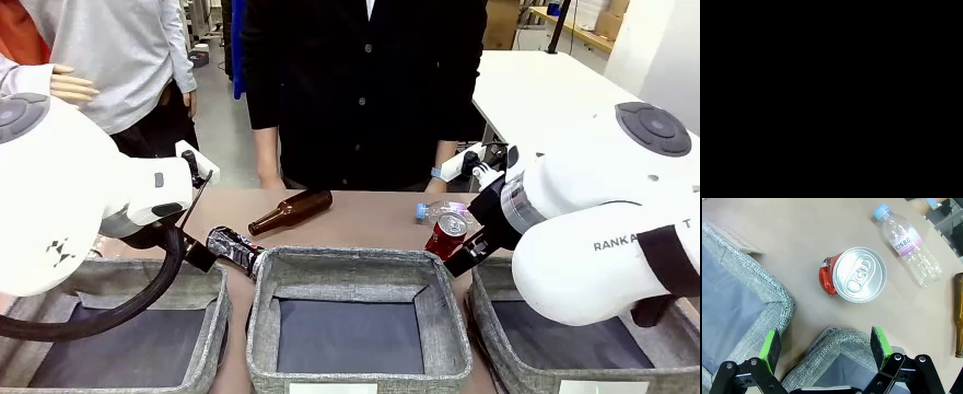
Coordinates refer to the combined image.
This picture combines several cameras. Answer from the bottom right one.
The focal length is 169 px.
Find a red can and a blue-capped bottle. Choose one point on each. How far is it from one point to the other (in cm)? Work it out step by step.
Red can: pixel (853, 274), depth ≈ 14.9 cm
Blue-capped bottle: pixel (907, 250), depth ≈ 25.4 cm
Offset across the image ≈ 12.6 cm
Depth offset = 25.4 - 14.9 = 10.5 cm
Distance = √(offset across the image² + depth offset²) = √(12.6² + 10.5²) = 16.4 cm
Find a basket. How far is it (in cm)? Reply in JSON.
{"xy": [821, 352], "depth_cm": 17.2}
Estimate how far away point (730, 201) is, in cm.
25.7
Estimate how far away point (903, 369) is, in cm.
8.7
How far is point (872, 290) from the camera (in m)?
0.15
